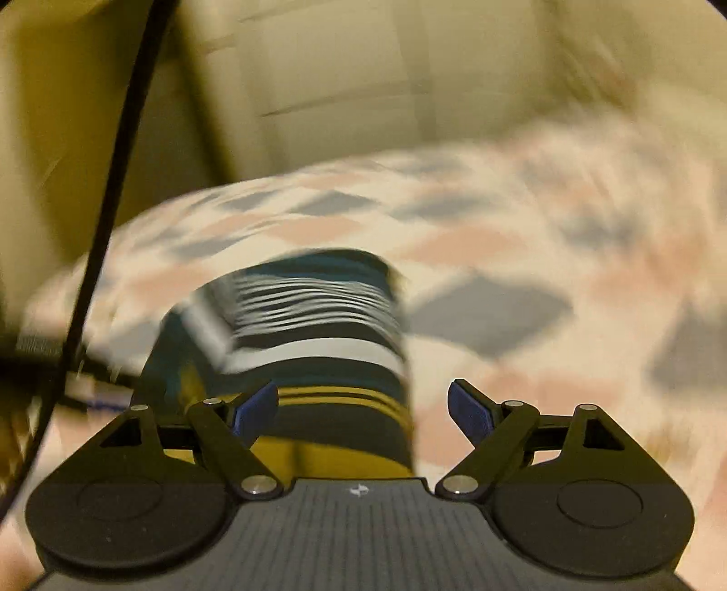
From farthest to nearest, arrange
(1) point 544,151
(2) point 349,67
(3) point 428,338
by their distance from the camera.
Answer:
(2) point 349,67 → (1) point 544,151 → (3) point 428,338

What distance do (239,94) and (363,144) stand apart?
785 millimetres

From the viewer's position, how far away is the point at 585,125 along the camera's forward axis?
0.622 meters

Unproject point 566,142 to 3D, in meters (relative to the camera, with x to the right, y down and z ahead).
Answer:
(0.477, -0.385, 0.623)

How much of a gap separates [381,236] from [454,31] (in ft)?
5.331

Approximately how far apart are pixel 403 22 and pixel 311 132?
0.814 meters

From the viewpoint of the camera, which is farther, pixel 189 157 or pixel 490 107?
pixel 189 157

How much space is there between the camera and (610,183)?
1.502 ft

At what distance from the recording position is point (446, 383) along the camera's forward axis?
0.872 feet

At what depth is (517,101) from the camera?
1479 mm

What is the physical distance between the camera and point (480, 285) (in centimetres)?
35.6

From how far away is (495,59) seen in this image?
1361 millimetres

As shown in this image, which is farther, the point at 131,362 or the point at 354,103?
the point at 354,103

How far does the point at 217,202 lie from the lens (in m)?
0.903

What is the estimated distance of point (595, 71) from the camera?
1.028 metres

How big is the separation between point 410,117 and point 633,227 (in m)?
1.544

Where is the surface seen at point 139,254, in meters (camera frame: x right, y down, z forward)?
(-0.467, -0.113, 0.603)

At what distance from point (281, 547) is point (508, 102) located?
202.5 centimetres

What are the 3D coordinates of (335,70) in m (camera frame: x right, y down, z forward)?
(-0.140, -1.258, 1.489)

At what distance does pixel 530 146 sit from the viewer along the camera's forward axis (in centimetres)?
69.9

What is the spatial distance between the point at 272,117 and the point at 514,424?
2.005 metres

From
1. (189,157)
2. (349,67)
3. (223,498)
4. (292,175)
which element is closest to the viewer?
(223,498)

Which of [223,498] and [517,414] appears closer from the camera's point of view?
[223,498]
